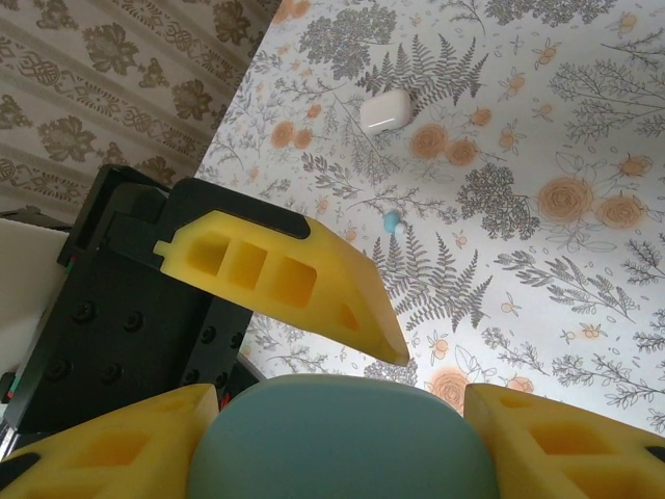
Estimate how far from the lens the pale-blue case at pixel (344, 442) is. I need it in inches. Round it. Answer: 3 inches
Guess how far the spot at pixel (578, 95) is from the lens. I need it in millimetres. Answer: 356 millimetres
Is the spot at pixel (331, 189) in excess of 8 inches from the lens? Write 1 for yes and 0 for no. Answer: 1
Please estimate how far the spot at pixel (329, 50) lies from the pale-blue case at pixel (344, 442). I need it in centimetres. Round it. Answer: 56 centimetres
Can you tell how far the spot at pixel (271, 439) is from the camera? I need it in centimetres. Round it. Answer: 7 centimetres
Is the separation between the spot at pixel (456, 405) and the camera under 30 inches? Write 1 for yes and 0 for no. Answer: 1
